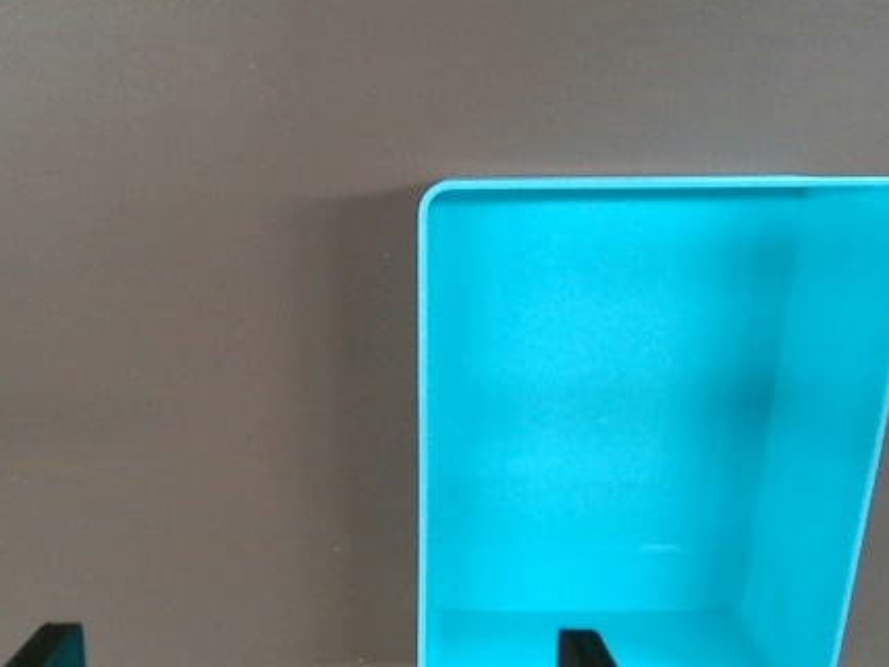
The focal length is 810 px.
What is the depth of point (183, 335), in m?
0.511
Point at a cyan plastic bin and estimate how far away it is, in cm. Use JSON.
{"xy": [659, 356], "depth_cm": 50.9}
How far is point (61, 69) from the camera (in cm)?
46.5
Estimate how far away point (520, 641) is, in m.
0.539
